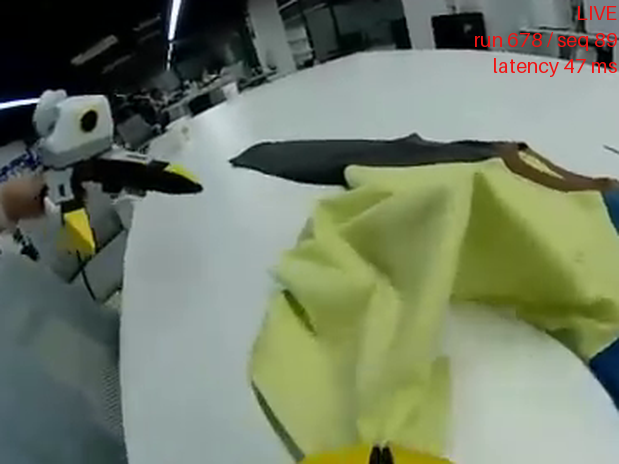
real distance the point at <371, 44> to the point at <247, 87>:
196 centimeters
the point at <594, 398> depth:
12 centimeters
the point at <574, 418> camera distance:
11 centimeters
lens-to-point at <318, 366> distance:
18 centimeters
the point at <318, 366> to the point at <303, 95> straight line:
92 centimeters
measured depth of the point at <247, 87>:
510 centimeters
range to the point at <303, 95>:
97 centimeters
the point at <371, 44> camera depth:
452 centimeters
